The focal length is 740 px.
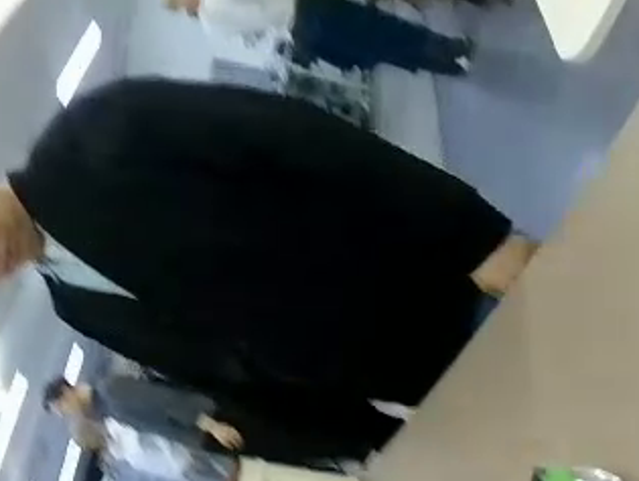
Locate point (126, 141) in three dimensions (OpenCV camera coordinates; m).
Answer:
(-0.220, -0.116, 0.828)

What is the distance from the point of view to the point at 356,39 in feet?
12.02

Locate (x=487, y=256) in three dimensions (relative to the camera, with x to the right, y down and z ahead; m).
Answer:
(0.218, 0.020, 0.940)

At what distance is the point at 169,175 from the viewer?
2.766ft

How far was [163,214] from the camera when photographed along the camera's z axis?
2.794 feet

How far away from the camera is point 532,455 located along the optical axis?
68.9 cm

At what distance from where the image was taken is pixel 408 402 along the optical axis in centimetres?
103.8

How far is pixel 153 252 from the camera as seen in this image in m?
0.86

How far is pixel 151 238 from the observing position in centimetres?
85.9

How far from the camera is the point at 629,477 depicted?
20.49 inches

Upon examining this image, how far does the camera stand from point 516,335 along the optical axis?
2.633 ft

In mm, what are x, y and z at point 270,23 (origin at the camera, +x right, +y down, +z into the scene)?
(-232, -1087, 3593)
